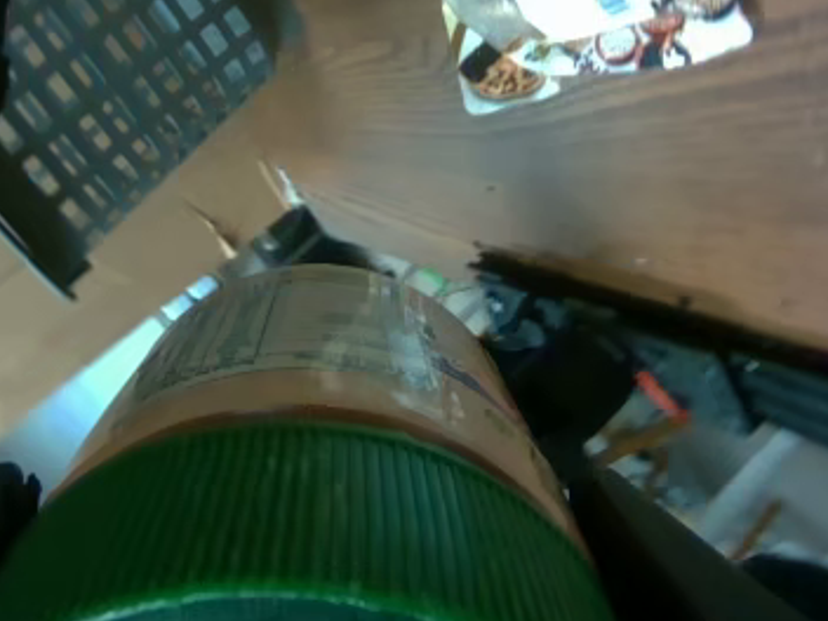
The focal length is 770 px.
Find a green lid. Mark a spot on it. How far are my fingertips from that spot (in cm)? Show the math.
Where the fingertips would meet: pixel (321, 506), depth ≈ 9.5 cm
Green lid: pixel (264, 535), depth ≈ 6.1 cm
Forward = object depth − fingertip depth = 6.1 − 9.5 = -3.4 cm
Right of the fingertips ≈ -0.4 cm
Down from the fingertips ≈ -1.0 cm
Straight-line distance = √(forward² + right² + down²) = √((-3.4)² + (-0.4)² + (-1.0)²) = 3.6 cm
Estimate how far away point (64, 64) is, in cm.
51.8
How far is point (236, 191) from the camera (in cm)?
99.4
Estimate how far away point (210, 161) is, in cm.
97.6
